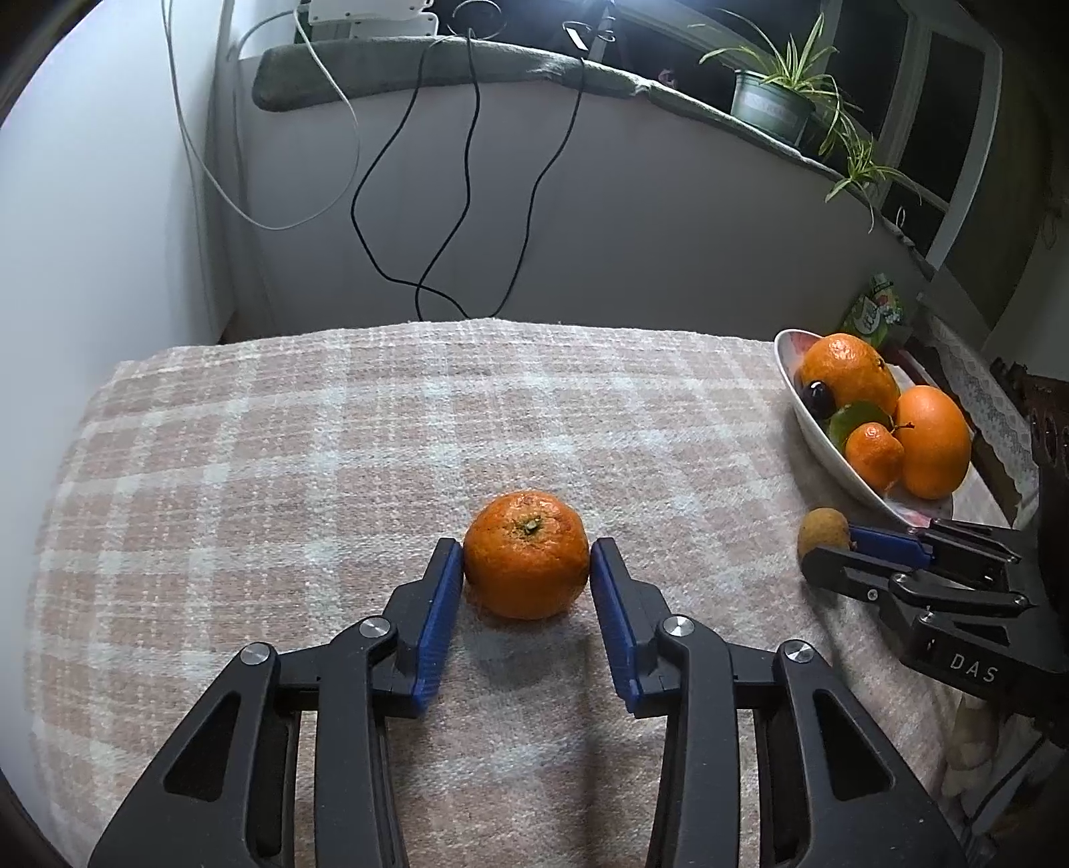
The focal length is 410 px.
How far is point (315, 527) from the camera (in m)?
0.128
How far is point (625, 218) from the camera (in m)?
0.477
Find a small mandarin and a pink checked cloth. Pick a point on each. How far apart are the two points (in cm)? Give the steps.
Small mandarin: at (529, 575), depth ~ 10.7 cm
Pink checked cloth: at (301, 467), depth ~ 14.3 cm
Difference in the image plane ~ 9.2 cm
Depth difference = 14.3 - 10.7 = 3.6 cm
Distance = sqrt(difference in the image plane**2 + depth difference**2) = sqrt(9.2**2 + 3.6**2) = 9.9 cm
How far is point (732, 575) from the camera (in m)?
0.147
